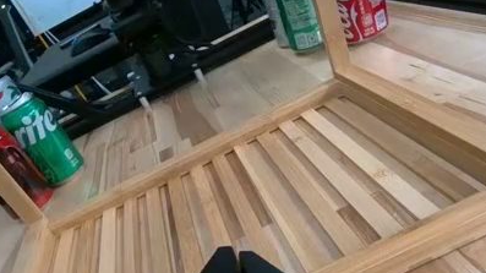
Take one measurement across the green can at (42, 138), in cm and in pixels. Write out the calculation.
True span ≈ 12.3 cm
Edge pixels: (13, 102), (72, 176)
Apparent span = √((72 - 13)² + (176 - 102)²) = 95 px
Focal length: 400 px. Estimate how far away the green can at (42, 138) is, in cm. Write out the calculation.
Depth = focal length × true span / apparent span = 400 × 12.3 / 95 = 51.8 cm
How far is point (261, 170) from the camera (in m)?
0.39
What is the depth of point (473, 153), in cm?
28.0
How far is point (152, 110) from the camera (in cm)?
65.9
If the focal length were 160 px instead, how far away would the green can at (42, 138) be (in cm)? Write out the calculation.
Depth = focal length × true span / apparent span = 160 × 12.3 / 95 = 20.7 cm
